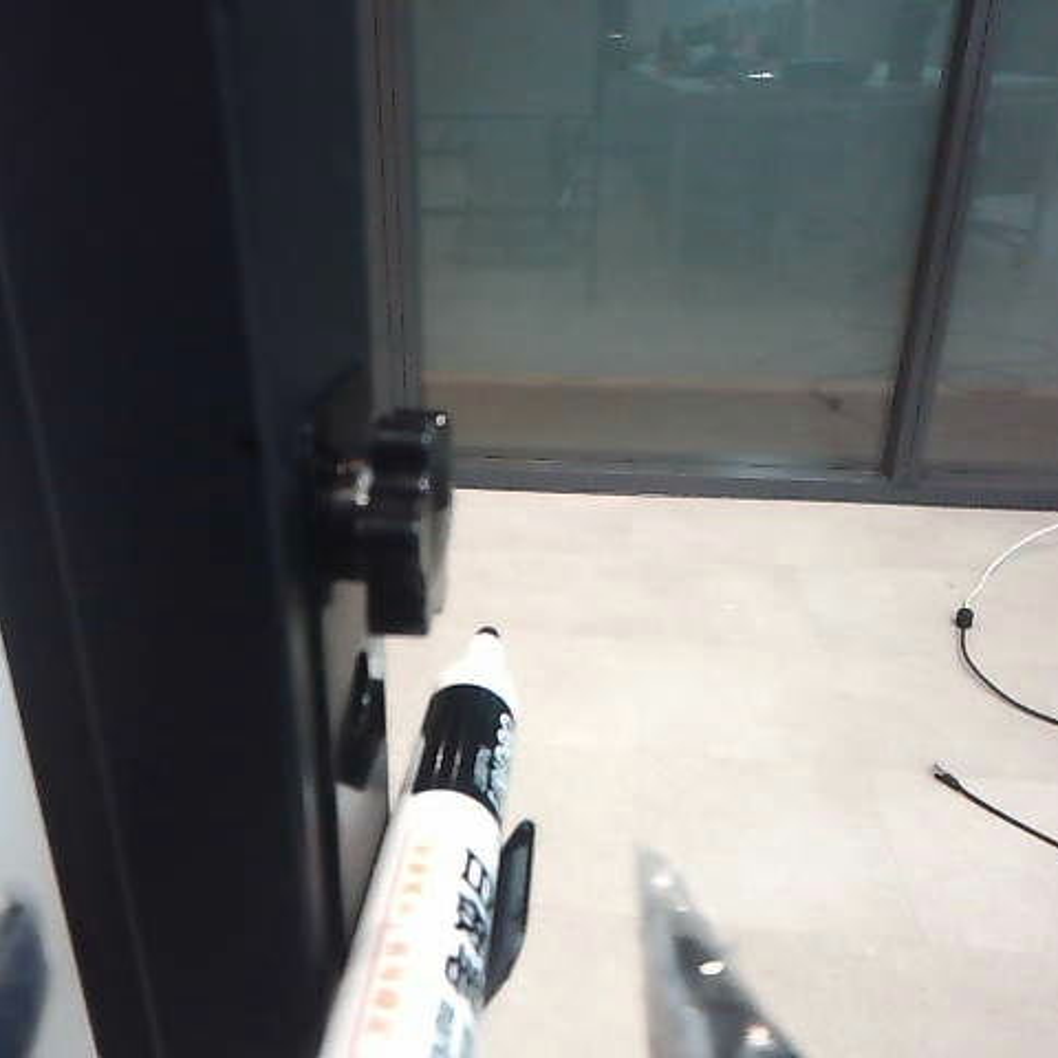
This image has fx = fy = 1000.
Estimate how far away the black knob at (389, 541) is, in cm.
10.0
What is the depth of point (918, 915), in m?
1.164
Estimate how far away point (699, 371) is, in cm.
209.9
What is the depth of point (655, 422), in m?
2.158
